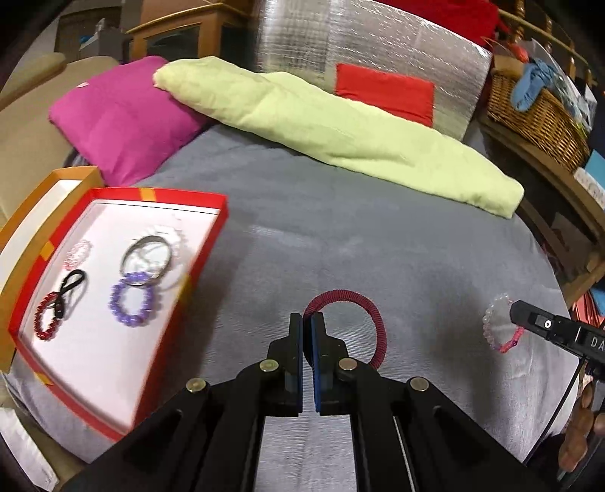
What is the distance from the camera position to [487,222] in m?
0.386

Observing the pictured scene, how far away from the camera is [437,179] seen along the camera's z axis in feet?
1.307

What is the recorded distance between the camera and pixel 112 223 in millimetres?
235

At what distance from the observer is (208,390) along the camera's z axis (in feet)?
0.218

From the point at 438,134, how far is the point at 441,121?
19.10 inches

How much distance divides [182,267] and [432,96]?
1025mm

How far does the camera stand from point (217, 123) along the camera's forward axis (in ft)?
1.362

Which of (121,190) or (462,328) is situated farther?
(121,190)

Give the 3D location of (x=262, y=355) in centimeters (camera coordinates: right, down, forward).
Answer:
(-3.1, 7.4, 17.0)

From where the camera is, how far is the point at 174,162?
0.346 meters

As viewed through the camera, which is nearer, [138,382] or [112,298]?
[138,382]

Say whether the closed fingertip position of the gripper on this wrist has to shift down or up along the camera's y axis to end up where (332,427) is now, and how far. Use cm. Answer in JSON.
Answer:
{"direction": "down", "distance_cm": 8.9}

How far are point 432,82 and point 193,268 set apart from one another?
1.051 m

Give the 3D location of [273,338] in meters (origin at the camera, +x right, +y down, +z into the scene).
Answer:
(-0.023, 0.064, 0.180)

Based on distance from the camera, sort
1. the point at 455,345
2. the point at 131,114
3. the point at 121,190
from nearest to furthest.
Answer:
the point at 455,345
the point at 121,190
the point at 131,114

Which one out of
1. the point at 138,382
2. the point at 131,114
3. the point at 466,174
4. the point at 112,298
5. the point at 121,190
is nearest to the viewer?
the point at 138,382

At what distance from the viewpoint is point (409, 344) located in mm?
189

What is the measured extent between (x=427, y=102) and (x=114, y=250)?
3.398ft

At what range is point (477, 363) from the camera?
0.579 feet

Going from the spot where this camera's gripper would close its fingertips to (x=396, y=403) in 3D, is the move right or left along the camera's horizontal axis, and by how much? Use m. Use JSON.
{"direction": "right", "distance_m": 0.033}

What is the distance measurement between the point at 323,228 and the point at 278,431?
0.733ft

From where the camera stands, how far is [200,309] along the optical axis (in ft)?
0.610

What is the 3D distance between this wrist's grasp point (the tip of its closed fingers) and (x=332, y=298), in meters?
0.022

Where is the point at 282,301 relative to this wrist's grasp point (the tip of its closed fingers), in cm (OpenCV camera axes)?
(-1.7, 0.3, 7.5)

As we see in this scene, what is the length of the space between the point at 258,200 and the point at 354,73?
2.526 ft

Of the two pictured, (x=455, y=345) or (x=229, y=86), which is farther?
(x=229, y=86)

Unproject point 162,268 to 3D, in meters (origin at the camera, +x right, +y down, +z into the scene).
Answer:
(-0.138, 0.008, 0.200)
